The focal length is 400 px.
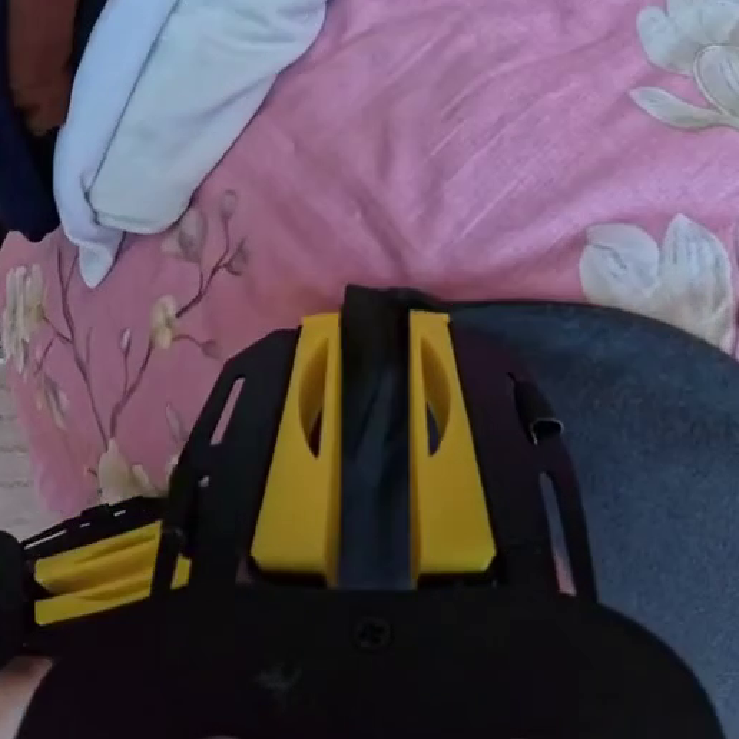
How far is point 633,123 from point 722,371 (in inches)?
3.48

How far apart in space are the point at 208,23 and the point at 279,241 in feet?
0.351

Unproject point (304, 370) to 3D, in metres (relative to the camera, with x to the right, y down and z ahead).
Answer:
(-0.016, 0.000, 0.096)

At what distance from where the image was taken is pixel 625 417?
4.32 inches

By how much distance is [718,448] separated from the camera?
0.097 m

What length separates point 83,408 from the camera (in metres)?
0.219

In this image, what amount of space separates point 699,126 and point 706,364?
82 millimetres

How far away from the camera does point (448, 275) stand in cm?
13.5

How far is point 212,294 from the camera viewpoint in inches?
6.82

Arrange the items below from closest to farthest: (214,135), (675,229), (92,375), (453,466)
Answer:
(453,466) < (675,229) < (214,135) < (92,375)

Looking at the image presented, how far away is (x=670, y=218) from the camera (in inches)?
4.04

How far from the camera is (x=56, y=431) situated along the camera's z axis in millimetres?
244

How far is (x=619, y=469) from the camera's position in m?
0.111

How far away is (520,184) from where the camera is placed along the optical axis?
122 mm

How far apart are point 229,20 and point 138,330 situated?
0.523 feet

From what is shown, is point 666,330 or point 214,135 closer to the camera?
point 666,330

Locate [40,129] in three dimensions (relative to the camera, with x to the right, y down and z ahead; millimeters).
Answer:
(-150, -102, 123)

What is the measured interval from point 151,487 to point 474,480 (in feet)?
0.589

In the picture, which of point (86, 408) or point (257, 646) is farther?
point (86, 408)

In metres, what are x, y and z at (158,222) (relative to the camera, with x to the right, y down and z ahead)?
(-0.112, -0.075, 0.185)

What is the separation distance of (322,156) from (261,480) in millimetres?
136

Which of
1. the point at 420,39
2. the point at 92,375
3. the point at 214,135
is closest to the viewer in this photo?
the point at 420,39

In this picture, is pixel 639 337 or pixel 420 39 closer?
pixel 639 337
